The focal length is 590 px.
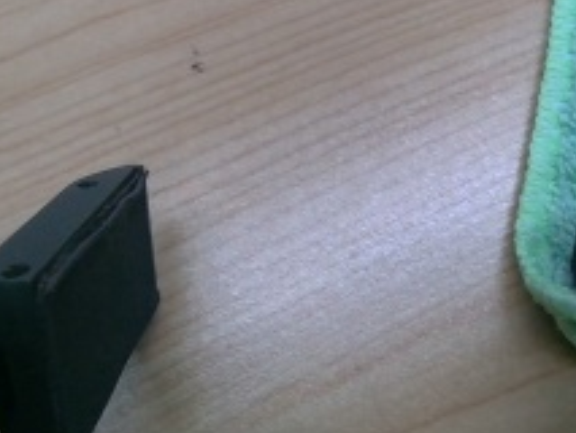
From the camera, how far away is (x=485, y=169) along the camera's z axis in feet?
0.36

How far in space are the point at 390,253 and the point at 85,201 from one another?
0.05m

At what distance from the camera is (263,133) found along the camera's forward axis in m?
0.12

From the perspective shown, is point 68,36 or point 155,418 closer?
point 155,418

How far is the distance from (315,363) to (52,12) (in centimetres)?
9.2

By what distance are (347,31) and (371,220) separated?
4.2cm

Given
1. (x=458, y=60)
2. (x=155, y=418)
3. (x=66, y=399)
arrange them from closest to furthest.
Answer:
(x=66, y=399), (x=155, y=418), (x=458, y=60)

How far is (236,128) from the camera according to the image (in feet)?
0.38

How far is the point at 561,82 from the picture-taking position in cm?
11.6

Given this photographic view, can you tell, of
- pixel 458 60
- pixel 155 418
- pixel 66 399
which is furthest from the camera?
pixel 458 60

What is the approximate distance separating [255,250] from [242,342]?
17 mm

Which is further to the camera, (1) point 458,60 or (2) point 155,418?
(1) point 458,60

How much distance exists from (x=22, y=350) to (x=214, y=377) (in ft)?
0.14

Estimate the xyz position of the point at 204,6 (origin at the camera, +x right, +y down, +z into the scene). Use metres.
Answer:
(-0.018, -0.045, 0.127)

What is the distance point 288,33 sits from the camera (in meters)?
0.12

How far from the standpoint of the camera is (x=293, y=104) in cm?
11.8

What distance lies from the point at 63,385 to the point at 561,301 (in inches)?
3.06

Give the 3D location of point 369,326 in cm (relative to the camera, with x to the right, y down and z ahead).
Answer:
(1.4, 1.9, 10.2)

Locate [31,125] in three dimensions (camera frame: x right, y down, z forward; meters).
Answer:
(-0.050, -0.018, 0.119)

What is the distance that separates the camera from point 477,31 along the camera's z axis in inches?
4.79

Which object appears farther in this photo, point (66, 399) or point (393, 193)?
point (393, 193)

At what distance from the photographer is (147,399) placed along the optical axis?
10.0cm

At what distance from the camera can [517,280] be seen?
10.4 centimetres
